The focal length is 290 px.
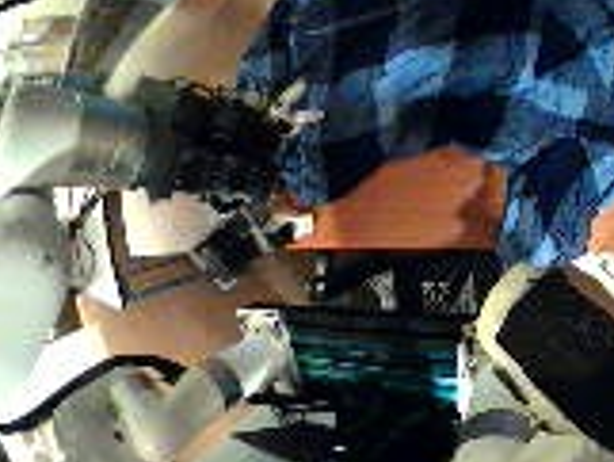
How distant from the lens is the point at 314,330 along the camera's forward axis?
51.2 centimetres

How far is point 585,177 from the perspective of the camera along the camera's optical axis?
18.5cm

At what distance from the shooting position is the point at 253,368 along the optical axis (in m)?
0.499

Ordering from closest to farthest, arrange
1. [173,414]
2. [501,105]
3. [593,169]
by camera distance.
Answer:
[593,169] < [501,105] < [173,414]

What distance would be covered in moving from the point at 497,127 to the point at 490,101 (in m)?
0.030

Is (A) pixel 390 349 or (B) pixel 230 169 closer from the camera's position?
(B) pixel 230 169

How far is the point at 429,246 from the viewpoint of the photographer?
1.016ft

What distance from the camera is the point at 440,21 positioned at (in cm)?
26.6

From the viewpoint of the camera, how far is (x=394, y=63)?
0.304m

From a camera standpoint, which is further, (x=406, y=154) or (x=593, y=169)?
(x=406, y=154)

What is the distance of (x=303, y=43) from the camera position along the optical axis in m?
0.366

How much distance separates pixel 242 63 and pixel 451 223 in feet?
1.295

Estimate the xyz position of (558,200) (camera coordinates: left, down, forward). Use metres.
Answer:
(-0.232, -0.040, 0.206)

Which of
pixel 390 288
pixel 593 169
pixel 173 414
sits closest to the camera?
pixel 593 169

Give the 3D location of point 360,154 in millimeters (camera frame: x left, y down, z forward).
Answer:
(-60, -93, 345)

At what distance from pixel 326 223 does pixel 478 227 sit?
0.657 feet

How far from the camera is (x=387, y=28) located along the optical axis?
0.300 metres

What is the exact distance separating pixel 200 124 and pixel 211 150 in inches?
0.94

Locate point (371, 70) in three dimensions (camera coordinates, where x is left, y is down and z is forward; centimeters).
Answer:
(-6.4, -19.2, 32.2)

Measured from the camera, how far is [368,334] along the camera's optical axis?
0.441 meters

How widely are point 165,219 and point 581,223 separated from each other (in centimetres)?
77.1

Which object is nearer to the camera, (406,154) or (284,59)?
(406,154)

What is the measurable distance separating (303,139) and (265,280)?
1338mm
